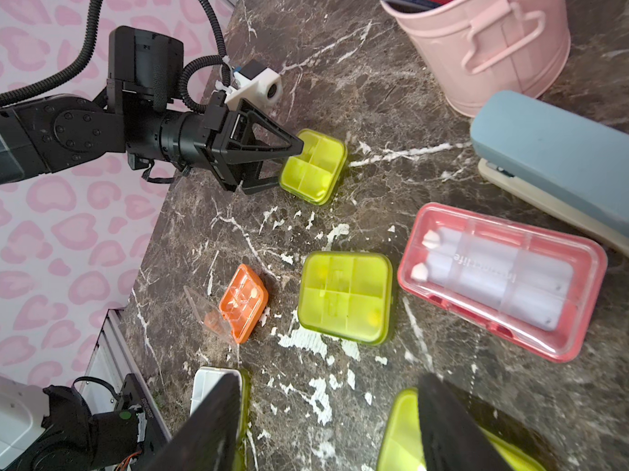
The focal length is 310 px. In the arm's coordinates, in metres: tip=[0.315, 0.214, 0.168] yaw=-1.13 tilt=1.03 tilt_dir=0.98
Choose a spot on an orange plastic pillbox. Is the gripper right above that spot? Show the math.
Orange plastic pillbox: at (242, 306)
Going straight down, the gripper lands at: (479, 365)
Gap right in the picture: about -0.254 m
Gap up in the picture: about 0.049 m
Picture right, in the arm's axes = (cos(yaw), sin(yaw)) = (cos(-1.13), sin(-1.13)) = (0.427, -0.904)
Picture up, in the arm's axes = (-sin(yaw), cos(yaw)) = (0.904, 0.427)
Move = gap right * picture right + gap up * picture up = -0.254 * (0.427, -0.904) + 0.049 * (0.904, 0.427) = (-0.064, 0.251) m
Target = tip + move = (0.315, 0.214) + (-0.064, 0.251) = (0.251, 0.465) m
Distance to move = sqrt((-0.064)^2 + 0.251^2) = 0.259 m
Lined up (within 0.02 m)? 0.259 >= 0.02, so no
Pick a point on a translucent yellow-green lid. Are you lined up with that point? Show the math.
Translucent yellow-green lid: at (345, 296)
Going straight down, the gripper lands at: (479, 365)
Gap right in the picture: about -0.095 m
Gap up in the picture: about 0.047 m
Picture right, in the arm's axes = (cos(yaw), sin(yaw)) = (cos(-1.13), sin(-1.13)) = (0.427, -0.904)
Picture up, in the arm's axes = (-sin(yaw), cos(yaw)) = (0.904, 0.427)
Move = gap right * picture right + gap up * picture up = -0.095 * (0.427, -0.904) + 0.047 * (0.904, 0.427) = (0.002, 0.106) m
Target = tip + move = (0.315, 0.214) + (0.002, 0.106) = (0.317, 0.320) m
Distance to move = sqrt(0.002^2 + 0.106^2) = 0.106 m
Lined up (within 0.02 m)? 0.106 >= 0.02, so no
